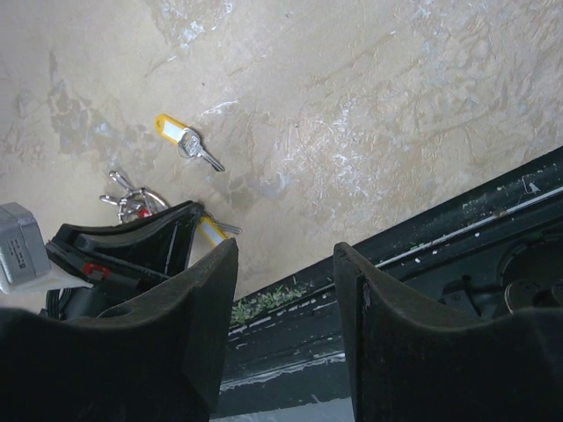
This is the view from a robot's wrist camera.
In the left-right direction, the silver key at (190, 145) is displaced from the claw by 0.092 meters left.
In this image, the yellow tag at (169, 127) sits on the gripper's left.
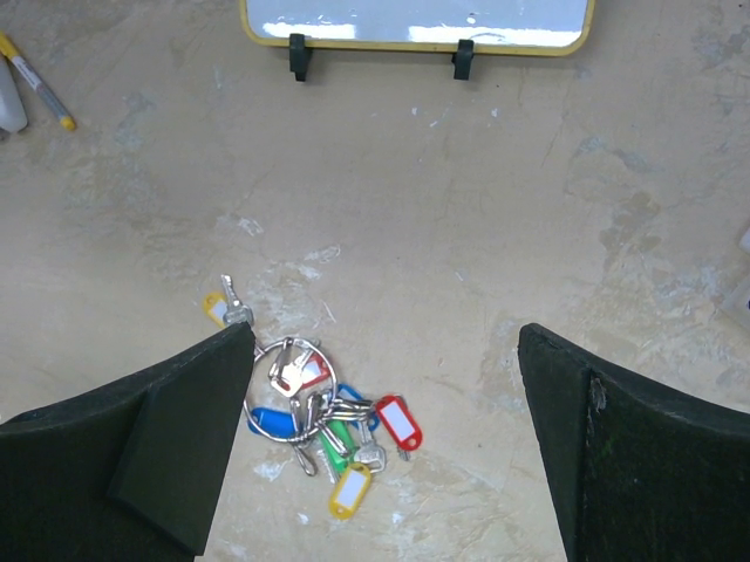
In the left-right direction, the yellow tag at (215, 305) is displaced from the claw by 0.148 meters left.
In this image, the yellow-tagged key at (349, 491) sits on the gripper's left.
